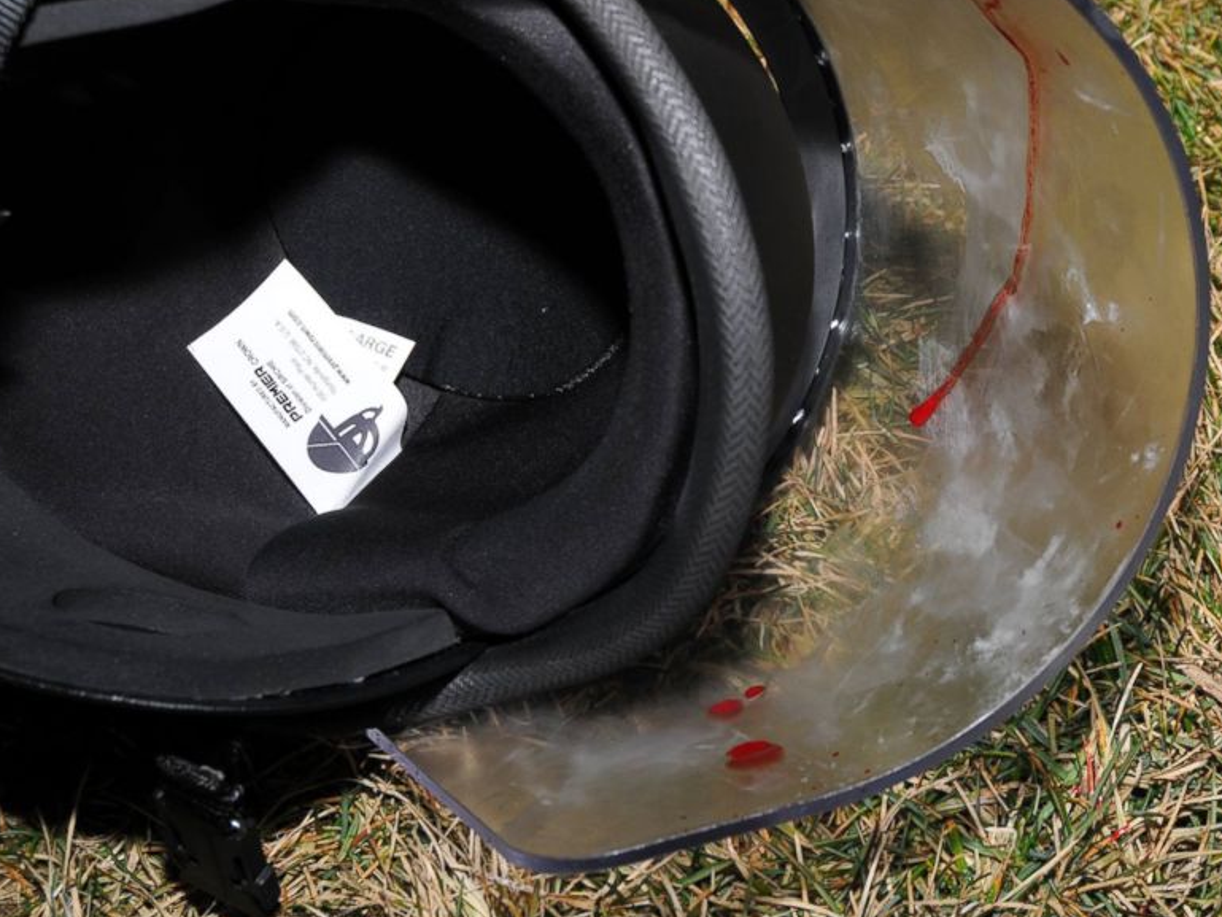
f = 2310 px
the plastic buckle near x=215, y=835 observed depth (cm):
64.4
